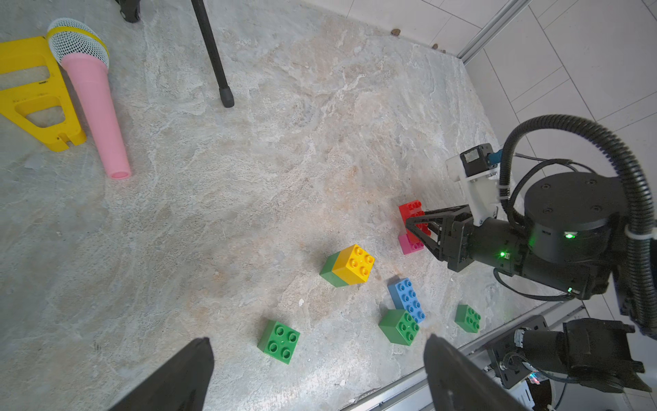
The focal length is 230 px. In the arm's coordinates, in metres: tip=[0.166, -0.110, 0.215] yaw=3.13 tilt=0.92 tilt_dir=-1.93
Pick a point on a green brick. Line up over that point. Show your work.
Green brick: pixel (279, 340)
Where the gripper would land: (248, 325)
Error right in the picture ≈ 0.028 m
Error up in the picture ≈ -0.013 m
Picture right, in the arm's axes = (cos(yaw), sin(yaw)) = (cos(3.13), sin(3.13)) = (-1.000, 0.012)
Picture up, in the arm's axes = (-sin(yaw), cos(yaw)) = (-0.012, -1.000)
Move = error right · picture right + error up · picture up = 0.028 · (-1.000, 0.012) + (-0.013) · (-0.012, -1.000) = (-0.028, 0.013) m
Target = tip + move = (0.166, -0.110) + (-0.028, 0.013) = (0.138, -0.097) m
Length of the move = √((-0.028)² + 0.013²) = 0.031 m
Lined up to begin with (within 0.02 m)? 0.031 ≥ 0.02, so no
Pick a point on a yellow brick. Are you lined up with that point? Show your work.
Yellow brick: pixel (352, 267)
Where the gripper would land: (248, 325)
Error right in the picture ≈ 0.098 m
Error up in the picture ≈ 0.056 m
Picture right, in the arm's axes = (cos(yaw), sin(yaw)) = (cos(3.13), sin(3.13)) = (-1.000, 0.012)
Picture up, in the arm's axes = (-sin(yaw), cos(yaw)) = (-0.012, -1.000)
Move = error right · picture right + error up · picture up = 0.098 · (-1.000, 0.012) + 0.056 · (-0.012, -1.000) = (-0.099, -0.055) m
Target = tip + move = (0.166, -0.110) + (-0.099, -0.055) = (0.067, -0.165) m
Length of the move = √((-0.099)² + (-0.055)²) = 0.113 m
Lined up (within 0.02 m)? 0.113 ≥ 0.02, so no
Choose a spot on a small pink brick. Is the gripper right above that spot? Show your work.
Small pink brick: pixel (409, 247)
Where the gripper would land: (248, 325)
Error right in the picture ≈ 0.253 m
Error up in the picture ≈ 0.108 m
Picture right, in the arm's axes = (cos(yaw), sin(yaw)) = (cos(3.13), sin(3.13)) = (-1.000, 0.012)
Picture up, in the arm's axes = (-sin(yaw), cos(yaw)) = (-0.012, -1.000)
Move = error right · picture right + error up · picture up = 0.253 · (-1.000, 0.012) + 0.108 · (-0.012, -1.000) = (-0.254, -0.105) m
Target = tip + move = (0.166, -0.110) + (-0.254, -0.105) = (-0.088, -0.215) m
Length of the move = √((-0.254)² + (-0.105)²) = 0.275 m
Lined up (within 0.02 m)? 0.275 ≥ 0.02, so no
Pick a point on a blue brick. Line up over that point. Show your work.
Blue brick: pixel (404, 297)
Where the gripper would land: (248, 325)
Error right in the picture ≈ 0.220 m
Error up in the picture ≈ 0.031 m
Picture right, in the arm's axes = (cos(yaw), sin(yaw)) = (cos(3.13), sin(3.13)) = (-1.000, 0.012)
Picture up, in the arm's axes = (-sin(yaw), cos(yaw)) = (-0.012, -1.000)
Move = error right · picture right + error up · picture up = 0.220 · (-1.000, 0.012) + 0.031 · (-0.012, -1.000) = (-0.220, -0.028) m
Target = tip + move = (0.166, -0.110) + (-0.220, -0.028) = (-0.054, -0.138) m
Length of the move = √((-0.220)² + (-0.028)²) = 0.222 m
Lined up to begin with (within 0.02 m)? 0.222 ≥ 0.02, so no
